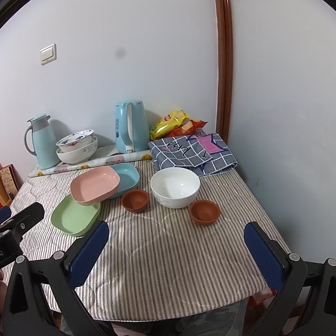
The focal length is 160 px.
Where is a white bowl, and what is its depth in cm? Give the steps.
Position in the image: (175, 186)
Edge pixels: (151, 188), (199, 188)
Size in the image = 199 - 151 = 48 px
Actual size ≈ 11.8 cm
Depth = focal length · actual size / size in the image = 160 · 11.8 / 48 = 39.3 cm
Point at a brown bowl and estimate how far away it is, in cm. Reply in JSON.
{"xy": [135, 200], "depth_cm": 40.8}
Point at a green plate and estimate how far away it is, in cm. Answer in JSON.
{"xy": [75, 218], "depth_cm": 35.7}
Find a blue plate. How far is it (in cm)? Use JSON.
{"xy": [128, 179], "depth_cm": 48.9}
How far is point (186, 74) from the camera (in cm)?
61.1
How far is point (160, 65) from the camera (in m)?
0.57
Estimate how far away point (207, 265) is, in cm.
27.6
